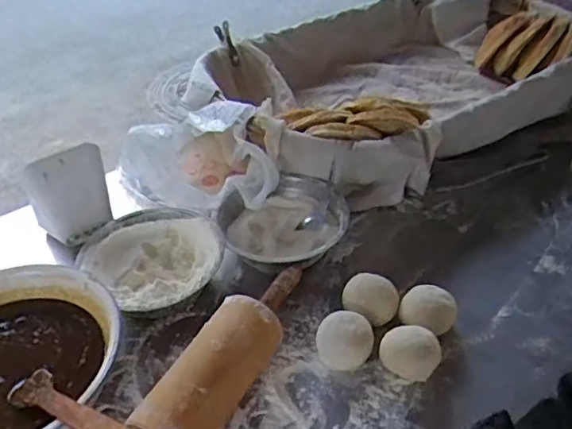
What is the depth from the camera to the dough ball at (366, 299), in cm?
73.2
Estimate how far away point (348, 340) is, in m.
0.663
